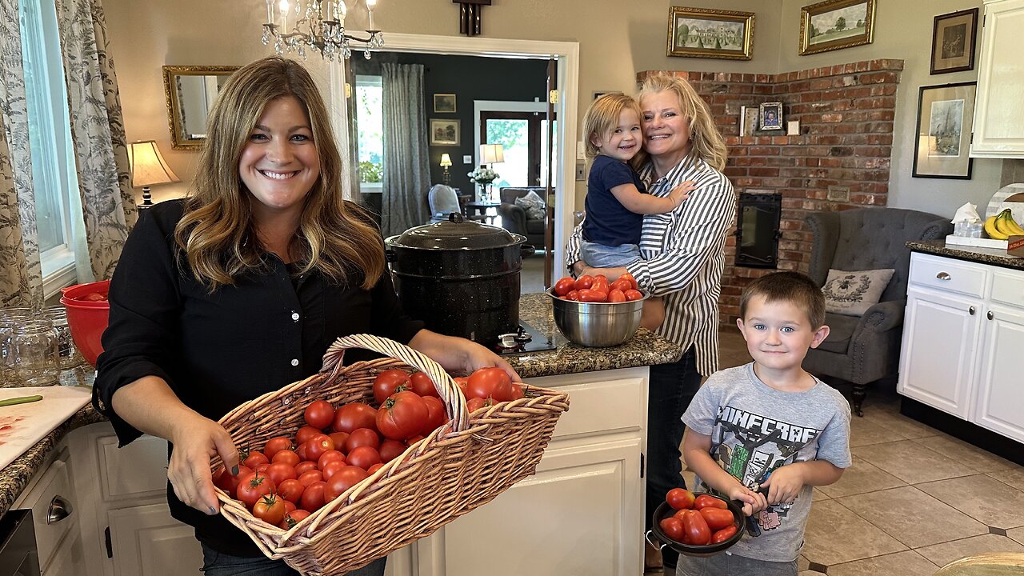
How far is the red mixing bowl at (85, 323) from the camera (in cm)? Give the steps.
Endpoints: (94, 282), (94, 367)
Real size ~ 18.6 cm
Size in the image = 367 - 282 = 85 px
Focal length ~ 730 px
Depth = focal length * real size / size in the image = 730 * 18.6 / 85 = 159.7 cm
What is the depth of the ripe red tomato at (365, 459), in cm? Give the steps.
Endpoints: (346, 458), (380, 458)
Real size ~ 5.4 cm
Size in the image = 380 - 346 = 34 px
Depth = focal length * real size / size in the image = 730 * 5.4 / 34 = 115.9 cm
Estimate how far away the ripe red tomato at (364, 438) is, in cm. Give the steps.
Endpoints: (345, 441), (380, 438)
Real size ~ 5.7 cm
Size in the image = sqrt((380 - 345)**2 + (441 - 438)**2) = 35 px
Depth = focal length * real size / size in the image = 730 * 5.7 / 35 = 118.9 cm
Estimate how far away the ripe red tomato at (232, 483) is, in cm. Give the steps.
Endpoints: (246, 466), (226, 493)
Real size ~ 5.0 cm
Size in the image = sqrt((246 - 226)**2 + (493 - 466)**2) = 34 px
Depth = focal length * real size / size in the image = 730 * 5.0 / 34 = 107.4 cm
